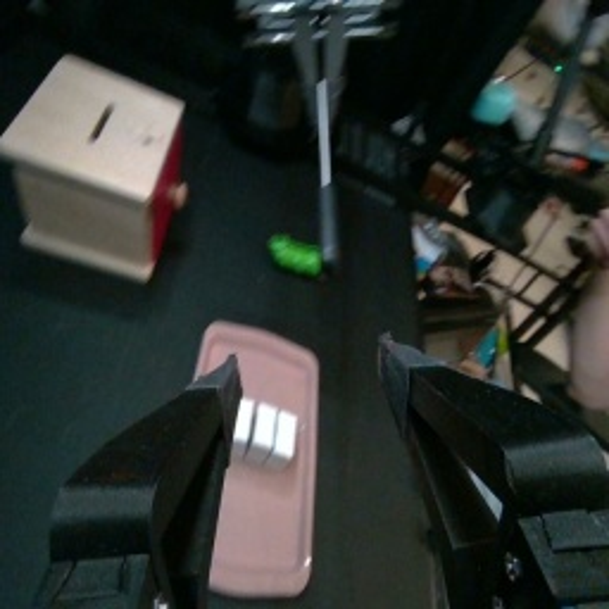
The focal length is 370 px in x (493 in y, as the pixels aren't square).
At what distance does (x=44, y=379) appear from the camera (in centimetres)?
38.7

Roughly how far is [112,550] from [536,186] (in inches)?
34.93

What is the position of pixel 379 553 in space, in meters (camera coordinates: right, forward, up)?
(0.083, 0.413, -0.205)

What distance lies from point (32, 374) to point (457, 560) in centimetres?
43.5

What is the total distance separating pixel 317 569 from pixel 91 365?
29.5cm

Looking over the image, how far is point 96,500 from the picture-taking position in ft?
0.229

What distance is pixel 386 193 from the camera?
74.5 centimetres

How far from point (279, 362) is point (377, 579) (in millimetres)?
218

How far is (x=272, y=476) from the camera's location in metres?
0.415

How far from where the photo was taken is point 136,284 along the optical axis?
1.555 feet

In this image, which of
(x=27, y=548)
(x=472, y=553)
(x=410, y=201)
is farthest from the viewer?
(x=410, y=201)

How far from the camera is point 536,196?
76.4cm

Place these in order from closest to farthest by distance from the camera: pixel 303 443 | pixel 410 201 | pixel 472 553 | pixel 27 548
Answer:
pixel 472 553 → pixel 27 548 → pixel 303 443 → pixel 410 201

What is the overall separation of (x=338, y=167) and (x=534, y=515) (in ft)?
2.295

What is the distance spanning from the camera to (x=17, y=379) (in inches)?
14.93

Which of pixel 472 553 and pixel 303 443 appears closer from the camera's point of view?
pixel 472 553

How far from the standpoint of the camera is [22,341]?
39.9 cm

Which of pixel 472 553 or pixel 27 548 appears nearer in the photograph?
pixel 472 553

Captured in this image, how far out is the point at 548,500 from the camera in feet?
0.234

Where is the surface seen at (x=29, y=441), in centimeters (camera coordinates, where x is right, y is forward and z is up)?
(-26.7, 35.8, -9.7)

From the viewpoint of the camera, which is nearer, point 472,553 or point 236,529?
point 472,553

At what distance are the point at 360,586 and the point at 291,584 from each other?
0.251 ft

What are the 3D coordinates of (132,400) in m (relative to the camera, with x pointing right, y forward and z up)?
(-0.189, 0.405, -0.076)
